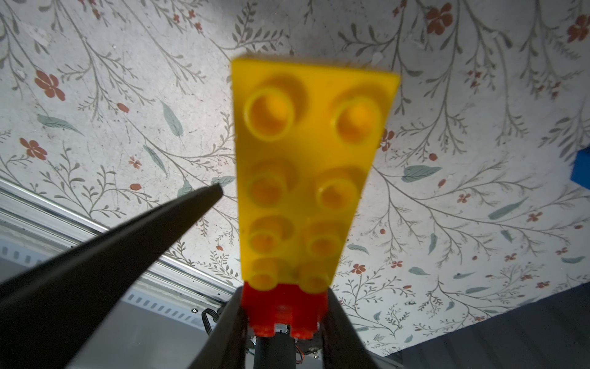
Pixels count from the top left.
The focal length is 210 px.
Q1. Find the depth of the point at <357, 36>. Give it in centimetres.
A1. approximately 13.2 centimetres

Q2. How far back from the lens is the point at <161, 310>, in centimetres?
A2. approximately 31.2 centimetres

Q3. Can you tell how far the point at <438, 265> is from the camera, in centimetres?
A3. approximately 25.8 centimetres

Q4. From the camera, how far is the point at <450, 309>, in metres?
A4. approximately 0.316 metres

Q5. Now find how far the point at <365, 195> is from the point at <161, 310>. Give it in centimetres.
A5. approximately 33.3 centimetres

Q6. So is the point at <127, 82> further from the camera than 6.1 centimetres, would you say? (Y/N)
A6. Y

